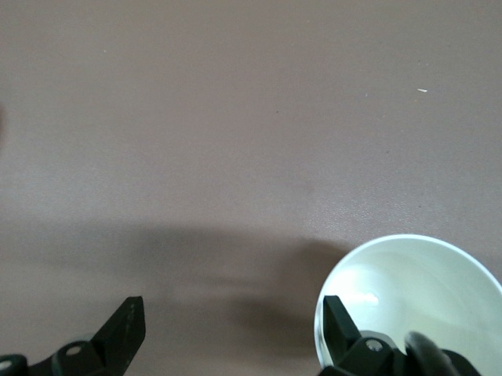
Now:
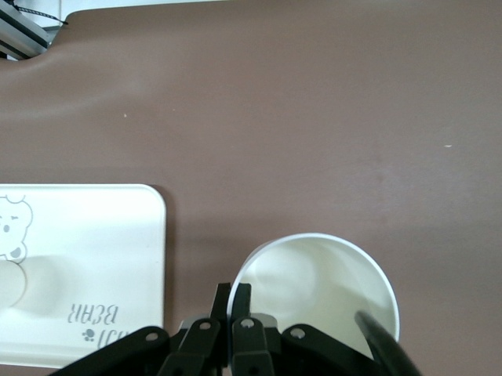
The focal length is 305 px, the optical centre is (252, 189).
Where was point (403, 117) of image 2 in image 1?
[360, 40]
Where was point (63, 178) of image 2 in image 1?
out of view
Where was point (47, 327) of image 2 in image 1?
out of view
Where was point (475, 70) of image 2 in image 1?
out of view
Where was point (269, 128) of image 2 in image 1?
[161, 30]
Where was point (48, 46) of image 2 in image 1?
out of view
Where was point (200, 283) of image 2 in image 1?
[6, 249]
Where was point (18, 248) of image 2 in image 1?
out of view
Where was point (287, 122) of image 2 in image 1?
[189, 25]
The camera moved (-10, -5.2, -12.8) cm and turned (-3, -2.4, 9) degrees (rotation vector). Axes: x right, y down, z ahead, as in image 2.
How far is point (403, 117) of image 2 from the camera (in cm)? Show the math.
In image 1: (360, 40)
Lens distortion: small
Corrected for the turn = (360, 40) rotated by (3, 2.4, -9) degrees = (351, 0)
Disparity in y = 0 - 117 = -117 px
Pixels from centre = 0 - 189 = -189 px
Depth = (focal length × move down - pixels from centre × move ahead) / disparity = (305 × (-5.2) - (-189) × (-12.8)) / (-117) = (-1586 - 2419.2) / (-117) = -4005.2 / (-117) = 34.2 cm
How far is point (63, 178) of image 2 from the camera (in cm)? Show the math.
In image 1: out of view, so can't triangulate
Estimated depth ≈ 38.9 cm
